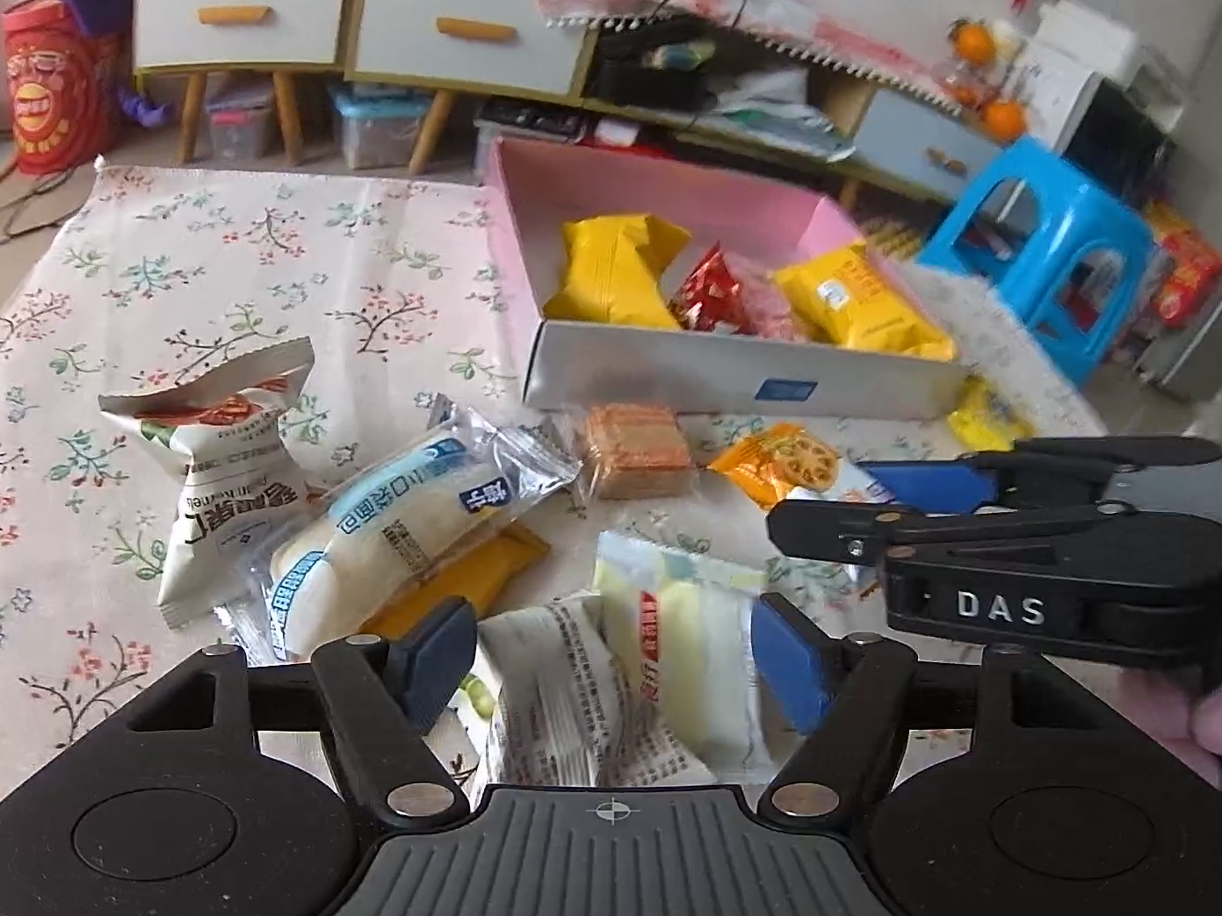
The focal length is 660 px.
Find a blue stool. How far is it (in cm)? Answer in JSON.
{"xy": [1044, 247], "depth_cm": 93.9}
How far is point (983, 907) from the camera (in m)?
0.040
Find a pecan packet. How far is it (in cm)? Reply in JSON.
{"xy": [210, 459], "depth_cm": 16.4}
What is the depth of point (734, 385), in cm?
29.6
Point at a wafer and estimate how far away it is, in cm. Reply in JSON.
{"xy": [637, 449], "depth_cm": 25.7}
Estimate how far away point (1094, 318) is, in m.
1.364
